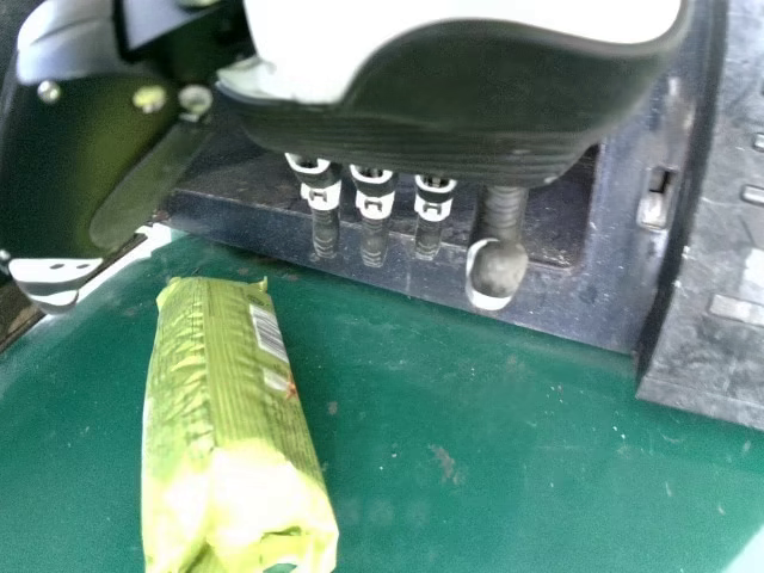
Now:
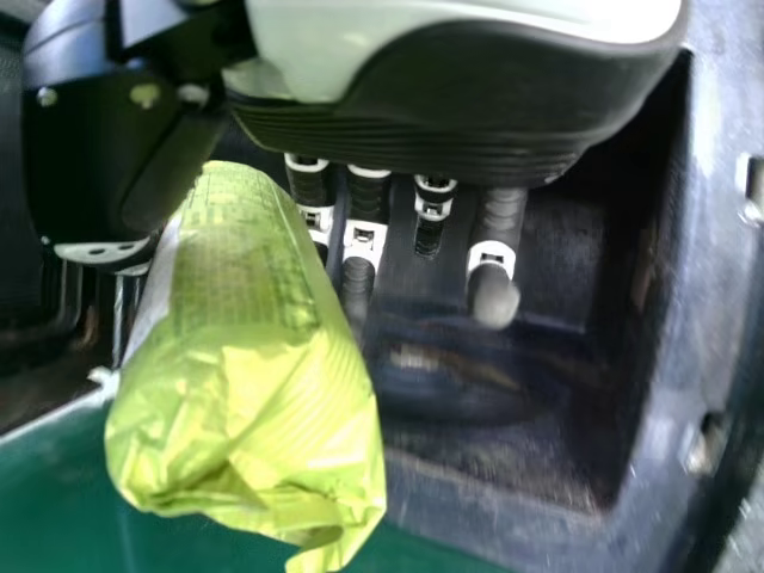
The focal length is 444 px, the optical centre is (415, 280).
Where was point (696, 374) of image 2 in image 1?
[644, 136]
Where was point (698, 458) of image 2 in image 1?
[653, 215]
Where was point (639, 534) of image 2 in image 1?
[605, 284]
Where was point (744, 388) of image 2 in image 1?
[689, 150]
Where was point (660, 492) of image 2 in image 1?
[621, 245]
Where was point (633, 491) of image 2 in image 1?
[596, 244]
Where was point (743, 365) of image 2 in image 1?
[687, 130]
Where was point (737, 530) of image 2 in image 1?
[682, 276]
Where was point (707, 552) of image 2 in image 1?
[663, 300]
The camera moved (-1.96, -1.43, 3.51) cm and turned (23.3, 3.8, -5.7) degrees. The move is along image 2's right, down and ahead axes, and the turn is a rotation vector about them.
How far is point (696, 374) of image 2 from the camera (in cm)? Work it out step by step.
Same point in image 1: (644, 136)
Lens distortion: too large to triangulate
Depth by eye: about 14.7 cm
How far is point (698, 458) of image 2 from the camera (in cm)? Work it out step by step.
Same point in image 1: (653, 215)
Lens distortion: too large to triangulate
Depth by eye: about 14.7 cm
